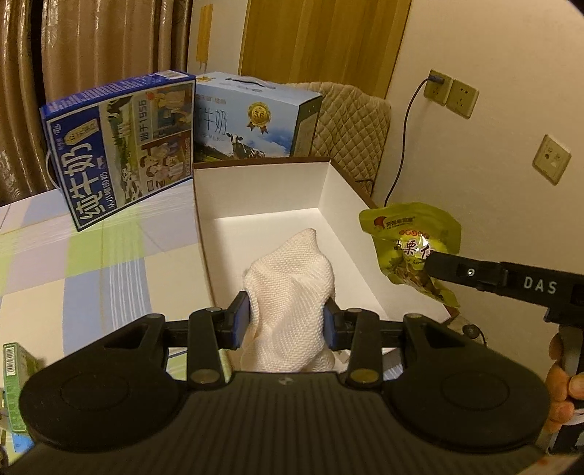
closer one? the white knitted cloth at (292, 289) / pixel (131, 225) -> the white knitted cloth at (292, 289)
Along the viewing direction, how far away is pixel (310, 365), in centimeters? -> approximately 12.1cm
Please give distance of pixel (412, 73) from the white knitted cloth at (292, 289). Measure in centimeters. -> approximately 83.5cm
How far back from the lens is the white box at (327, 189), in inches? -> approximately 19.7in
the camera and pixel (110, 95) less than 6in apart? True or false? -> false
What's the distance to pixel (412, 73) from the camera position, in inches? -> approximately 26.3in
